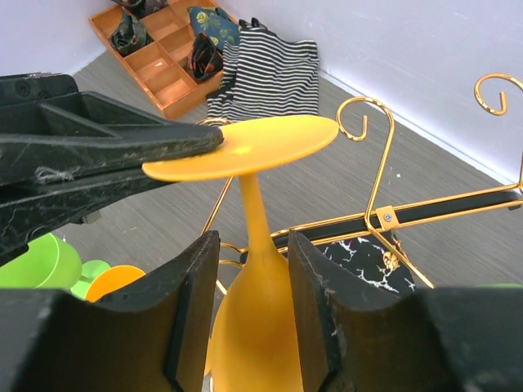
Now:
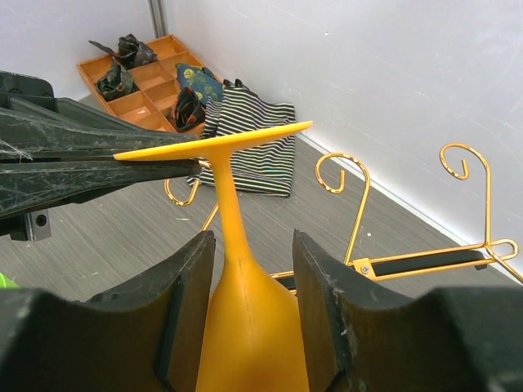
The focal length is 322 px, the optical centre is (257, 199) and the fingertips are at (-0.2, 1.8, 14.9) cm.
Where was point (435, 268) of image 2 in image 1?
[466, 211]
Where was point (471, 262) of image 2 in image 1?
[503, 203]
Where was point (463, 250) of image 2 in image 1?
[496, 191]
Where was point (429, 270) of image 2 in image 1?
[459, 214]
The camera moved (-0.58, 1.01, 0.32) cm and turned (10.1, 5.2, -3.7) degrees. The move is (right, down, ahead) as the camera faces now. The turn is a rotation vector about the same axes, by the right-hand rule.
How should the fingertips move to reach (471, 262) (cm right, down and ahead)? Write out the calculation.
Match in image 1: (503, 203)
Lens distortion: small, but there's too little parallax to triangulate reliably
Depth ≈ 29.3 cm
Right of the camera ≈ 19.7 cm
Down from the camera ≈ 5.8 cm
Offset = (right, down, depth) - fingertips = (19.7, 5.8, 29.3) - (-0.2, 1.8, 14.9) = (19.9, 4.0, 14.4) cm
Between the fingers? no
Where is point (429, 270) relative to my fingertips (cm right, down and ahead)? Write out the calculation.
Match in image 1: (459, 214)
Lens distortion: small, but there's too little parallax to triangulate reliably
Depth ≈ 28.5 cm
Right of the camera ≈ 15.4 cm
Down from the camera ≈ 6.4 cm
Offset = (right, down, depth) - fingertips = (15.4, 6.4, 28.5) - (-0.2, 1.8, 14.9) = (15.6, 4.6, 13.6) cm
Between the fingers? no
